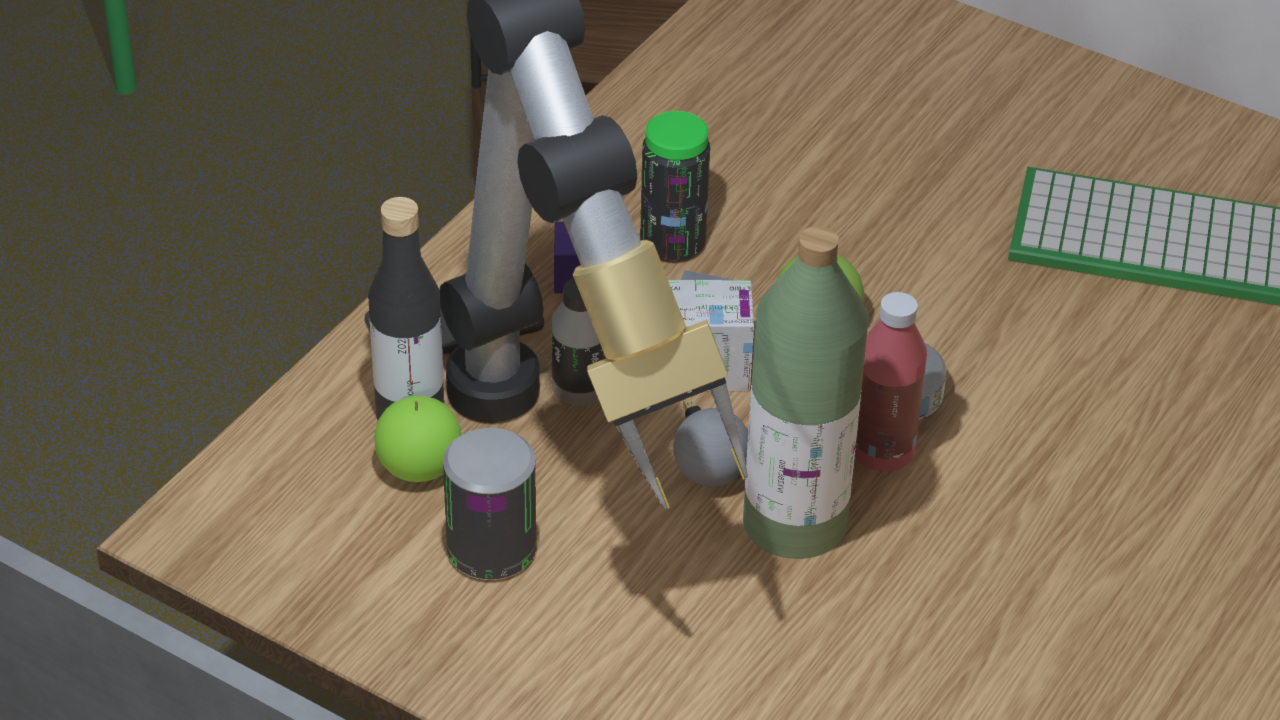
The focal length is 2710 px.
The spot at pixel (1197, 443) has a depth from the camera of 7.7 feet.
Along the camera's viewing axis, the bottle @ (574, 349) is 7.7 feet out.
The camera's distance to the jar @ (675, 184) comes out to 8.0 feet.
From where the picture was taken, the spot at pixel (654, 288) is about 6.6 feet away.
The spot at pixel (426, 542) and the spot at pixel (588, 403) sit about 0.7 feet from each other.
Relative to the camera, the spot at pixel (426, 542) sits at a depth of 7.4 feet.
